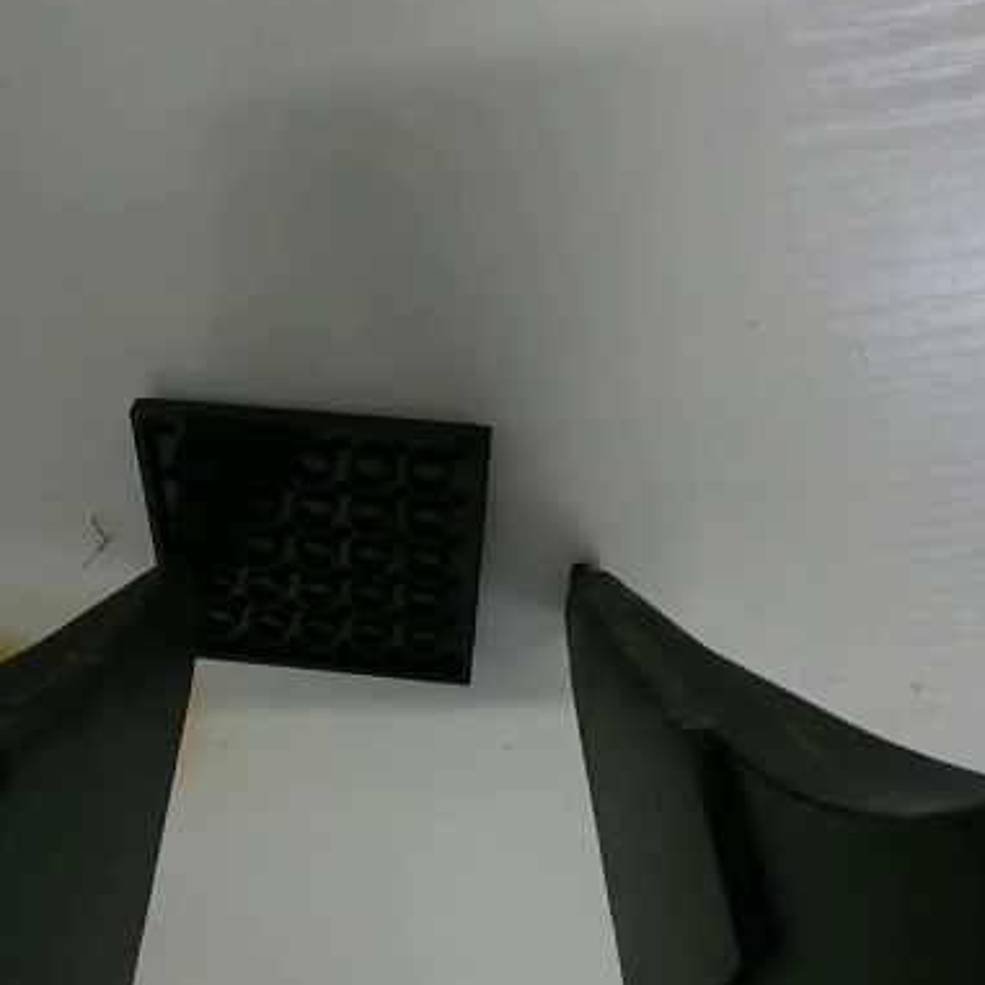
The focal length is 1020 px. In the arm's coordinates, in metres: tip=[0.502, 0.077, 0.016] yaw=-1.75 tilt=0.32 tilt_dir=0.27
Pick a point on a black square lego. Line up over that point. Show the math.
Black square lego: pixel (324, 531)
Going straight down, the gripper lands at: (377, 587)
Error right in the picture ≈ -0.007 m
Error up in the picture ≈ 0.011 m
Picture right, in the arm's axes = (cos(yaw), sin(yaw)) = (cos(-1.75), sin(-1.75)) = (-0.178, -0.984)
Picture up, in the arm's axes = (-sin(yaw), cos(yaw)) = (0.984, -0.178)
Move = error right · picture right + error up · picture up = -0.007 · (-0.178, -0.984) + 0.011 · (0.984, -0.178) = (0.012, 0.005) m
Target = tip + move = (0.502, 0.077) + (0.012, 0.005) = (0.514, 0.082) m
Distance to move = √(0.012² + 0.005²) = 0.013 m
Lined up to begin with (within 0.02 m)? 0.013 < 0.02, so yes
